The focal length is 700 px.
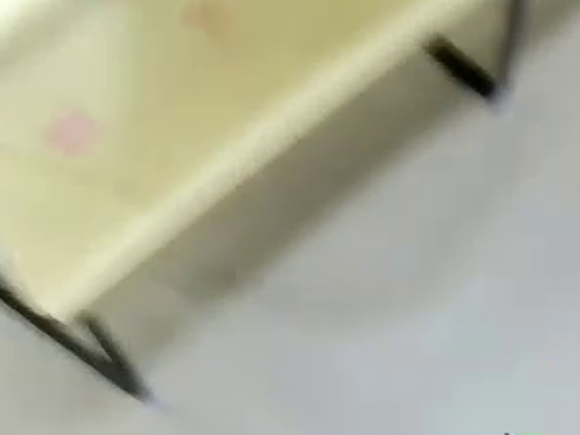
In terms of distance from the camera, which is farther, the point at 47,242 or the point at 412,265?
the point at 412,265

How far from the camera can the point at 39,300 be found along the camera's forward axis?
39.7 cm

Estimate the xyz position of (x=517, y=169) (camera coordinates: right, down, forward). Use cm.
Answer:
(19.2, -4.3, 57.4)

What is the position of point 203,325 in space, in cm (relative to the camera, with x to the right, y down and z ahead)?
(-6.9, 8.5, 55.0)

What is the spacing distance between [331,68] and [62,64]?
0.191 m

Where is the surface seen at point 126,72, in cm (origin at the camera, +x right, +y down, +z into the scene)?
(-11.0, -10.0, 46.3)

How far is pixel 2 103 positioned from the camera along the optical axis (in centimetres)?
47.1

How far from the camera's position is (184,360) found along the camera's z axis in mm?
539

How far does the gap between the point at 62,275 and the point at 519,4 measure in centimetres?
37.4

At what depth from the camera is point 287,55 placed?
0.450 metres

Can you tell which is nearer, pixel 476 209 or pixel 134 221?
pixel 134 221

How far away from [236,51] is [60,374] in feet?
0.975

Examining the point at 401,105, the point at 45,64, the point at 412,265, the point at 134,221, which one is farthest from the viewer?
the point at 401,105

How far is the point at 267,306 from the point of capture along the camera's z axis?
0.550m

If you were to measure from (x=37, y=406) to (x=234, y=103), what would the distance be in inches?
11.85

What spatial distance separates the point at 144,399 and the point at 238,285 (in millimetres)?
119

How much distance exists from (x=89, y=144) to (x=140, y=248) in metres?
0.086

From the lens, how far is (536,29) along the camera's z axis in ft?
2.086

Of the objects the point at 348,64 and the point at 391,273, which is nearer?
the point at 348,64

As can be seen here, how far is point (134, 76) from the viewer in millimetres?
460

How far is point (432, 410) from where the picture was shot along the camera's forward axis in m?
0.496

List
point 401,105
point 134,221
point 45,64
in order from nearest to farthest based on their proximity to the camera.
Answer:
point 134,221 → point 45,64 → point 401,105

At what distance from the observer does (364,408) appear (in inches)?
19.83
